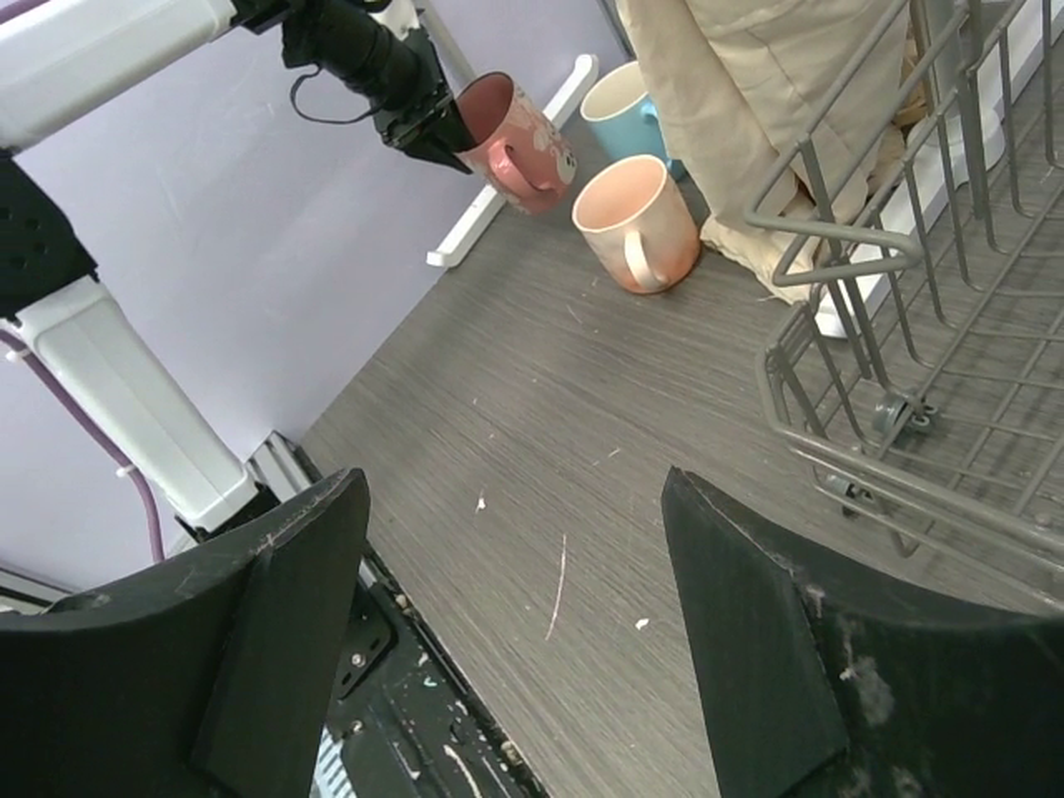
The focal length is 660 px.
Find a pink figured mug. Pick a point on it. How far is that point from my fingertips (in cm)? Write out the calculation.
Where the fingertips would meet: at (513, 484), depth ≈ 14.9 cm
Pink figured mug: at (522, 153), depth ≈ 59.9 cm
Forward = object depth - fingertip depth = 59.9 - 14.9 = 45.0 cm
Right of the fingertips ≈ 0.2 cm
Down from the fingertips ≈ -25.0 cm
Total distance = √(forward² + right² + down²) = √(45.0² + 0.2² + (-25.0)²) = 51.5 cm
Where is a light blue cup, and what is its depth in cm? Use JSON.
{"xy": [619, 112], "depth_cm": 58.7}
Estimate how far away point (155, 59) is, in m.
0.417
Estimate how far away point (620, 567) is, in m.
0.452
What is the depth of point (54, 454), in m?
0.710
